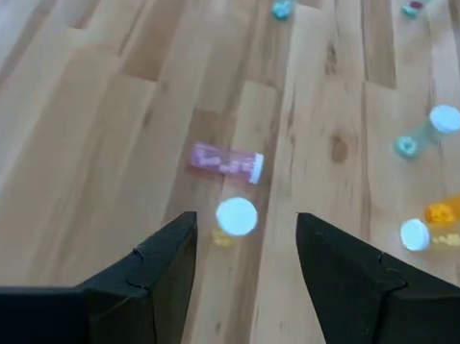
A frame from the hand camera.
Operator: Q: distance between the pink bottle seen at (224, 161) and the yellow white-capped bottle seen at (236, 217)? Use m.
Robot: 0.090 m
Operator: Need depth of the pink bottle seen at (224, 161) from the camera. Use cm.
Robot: 29.0 cm
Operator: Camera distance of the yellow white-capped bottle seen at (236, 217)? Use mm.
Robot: 211 mm
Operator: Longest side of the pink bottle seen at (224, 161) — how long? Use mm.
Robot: 68 mm
